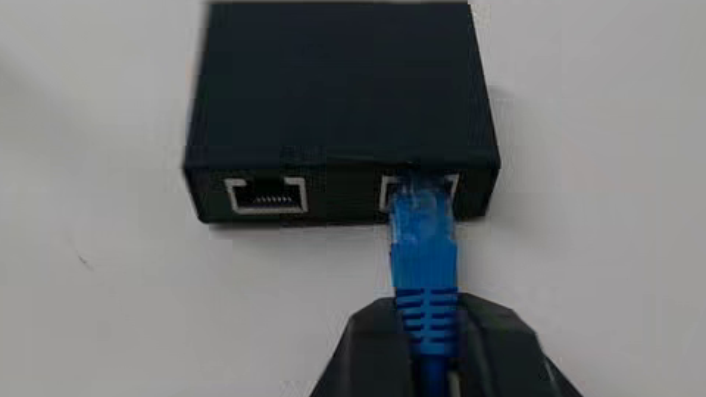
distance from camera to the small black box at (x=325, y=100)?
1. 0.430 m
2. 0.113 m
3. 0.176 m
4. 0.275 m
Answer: 2
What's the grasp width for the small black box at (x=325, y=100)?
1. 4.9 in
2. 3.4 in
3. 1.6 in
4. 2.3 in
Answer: 4
